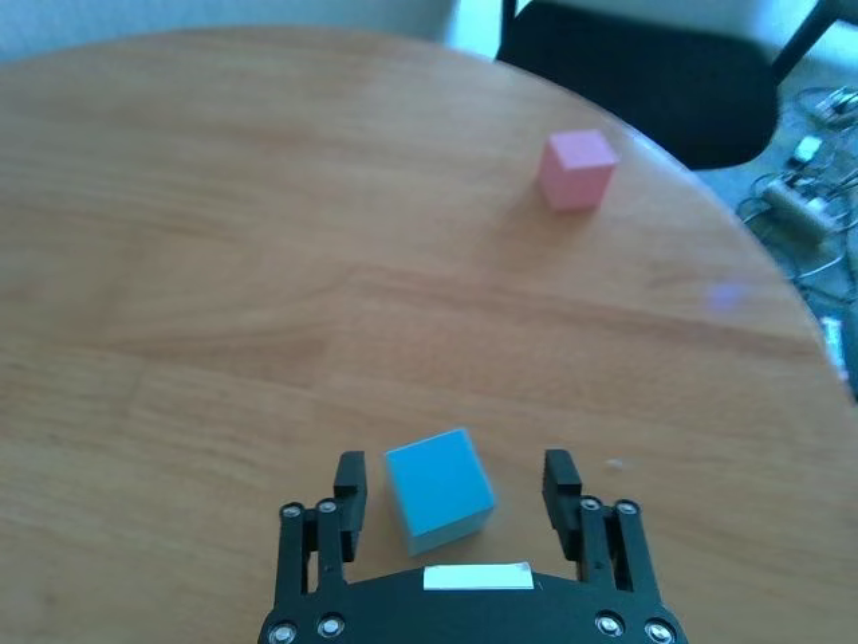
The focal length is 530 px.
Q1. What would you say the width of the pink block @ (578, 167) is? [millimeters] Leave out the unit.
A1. 42

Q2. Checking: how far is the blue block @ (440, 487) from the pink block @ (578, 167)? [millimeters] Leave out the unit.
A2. 186

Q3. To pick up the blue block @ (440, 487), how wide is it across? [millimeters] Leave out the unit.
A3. 32

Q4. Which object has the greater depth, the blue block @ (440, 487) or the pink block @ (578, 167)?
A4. pink block

